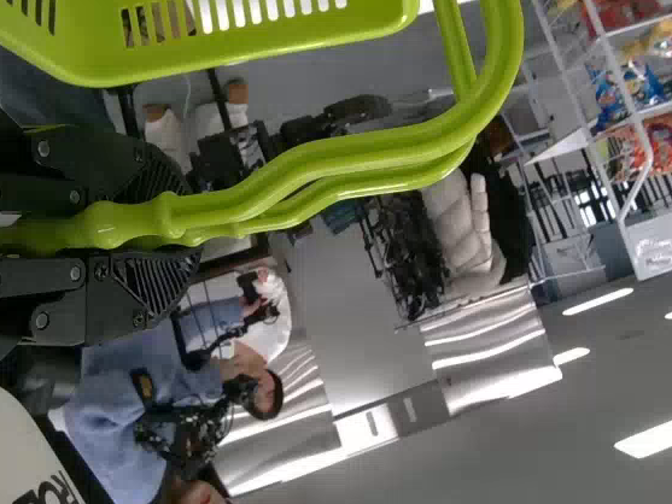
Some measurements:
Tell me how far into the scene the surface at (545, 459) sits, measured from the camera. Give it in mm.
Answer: 3228 mm
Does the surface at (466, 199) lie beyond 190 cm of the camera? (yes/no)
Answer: yes
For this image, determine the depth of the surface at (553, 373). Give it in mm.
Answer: 3933 mm
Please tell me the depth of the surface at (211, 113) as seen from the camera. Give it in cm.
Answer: 228.6 cm
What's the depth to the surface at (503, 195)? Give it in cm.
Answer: 346.5 cm
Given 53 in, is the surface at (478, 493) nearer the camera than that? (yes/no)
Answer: no
